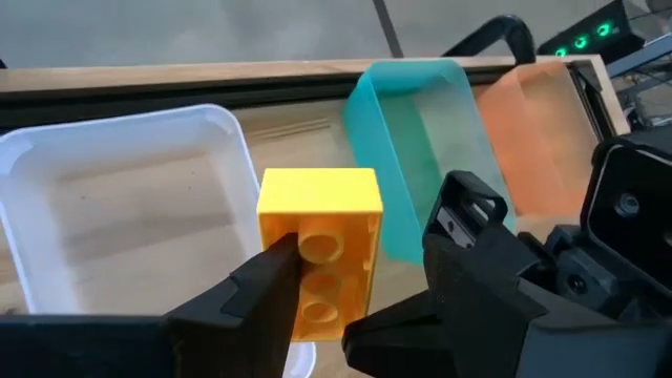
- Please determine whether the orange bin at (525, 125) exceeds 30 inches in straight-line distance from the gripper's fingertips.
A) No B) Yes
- A
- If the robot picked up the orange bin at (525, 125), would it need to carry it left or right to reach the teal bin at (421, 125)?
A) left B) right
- A
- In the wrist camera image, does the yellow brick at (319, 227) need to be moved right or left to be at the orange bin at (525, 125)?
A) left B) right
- B
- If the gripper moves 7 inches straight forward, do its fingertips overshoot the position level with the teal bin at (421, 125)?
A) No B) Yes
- A
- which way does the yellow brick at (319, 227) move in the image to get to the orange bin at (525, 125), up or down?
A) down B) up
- B
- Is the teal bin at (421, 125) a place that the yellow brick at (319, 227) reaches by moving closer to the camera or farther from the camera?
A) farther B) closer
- A
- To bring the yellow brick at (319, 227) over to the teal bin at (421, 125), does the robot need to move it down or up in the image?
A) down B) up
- B
